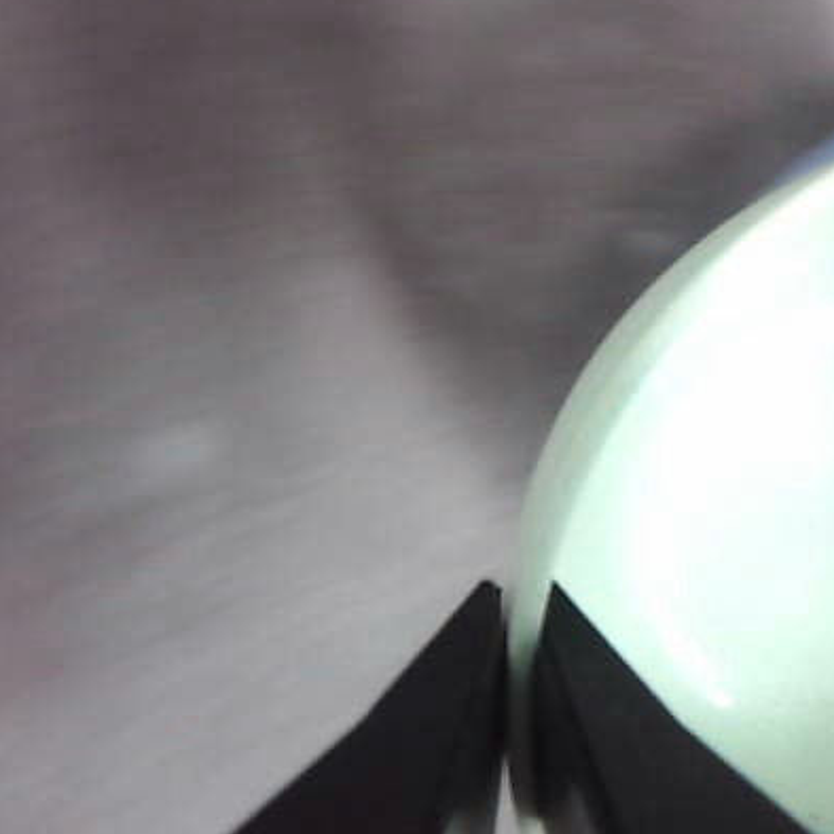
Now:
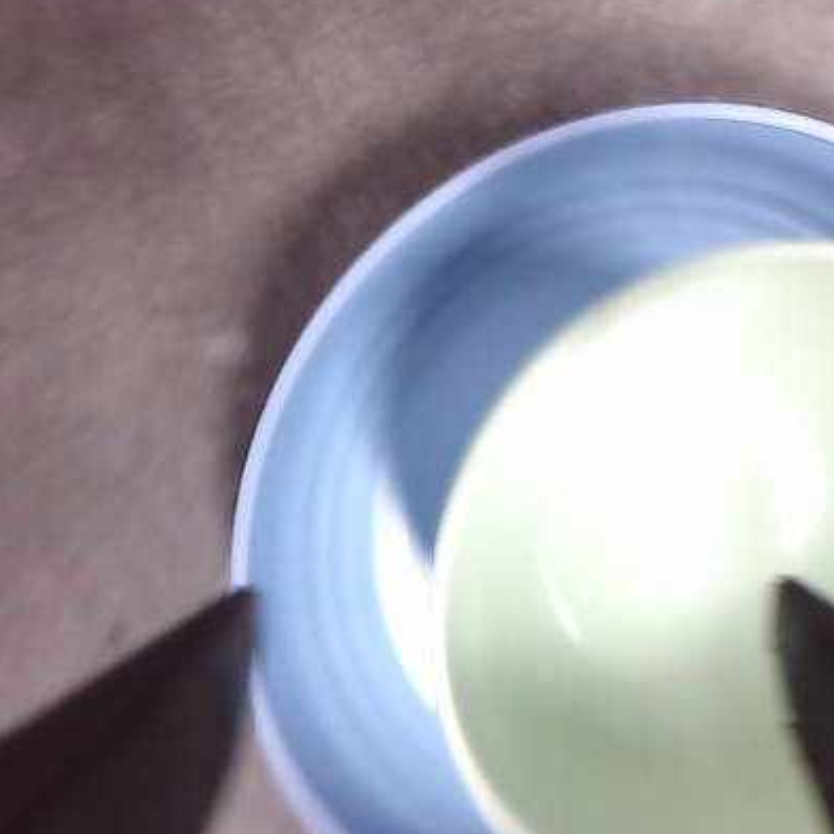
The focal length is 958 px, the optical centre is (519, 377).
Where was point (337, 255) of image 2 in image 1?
[747, 181]
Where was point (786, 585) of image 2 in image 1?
on the gripper
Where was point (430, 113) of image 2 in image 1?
out of view
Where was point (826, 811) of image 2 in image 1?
on the gripper
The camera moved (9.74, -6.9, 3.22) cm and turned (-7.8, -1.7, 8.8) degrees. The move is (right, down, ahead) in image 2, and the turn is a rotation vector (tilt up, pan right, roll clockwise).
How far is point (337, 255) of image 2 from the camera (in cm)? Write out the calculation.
In image 1: (747, 181)
Lens distortion: small
Corrected for the turn = (747, 181) rotated by (7.8, 1.7, -8.8) degrees = (743, 2)
Shift in x = 743 - 337 = 406 px
Pixels from centre = 743 - 519 = 224 px
Depth = (focal length × move right - pixels from centre × move ahead) / shift = (958 × 9.74 - 224 × 3.22) / 406 = (9330.92 - 721.28) / 406 = 8609.64 / 406 = 21.2 cm
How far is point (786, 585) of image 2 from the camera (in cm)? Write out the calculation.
In image 1: it moves with the camera, so can't triangulate
Depth ≈ 12.1 cm
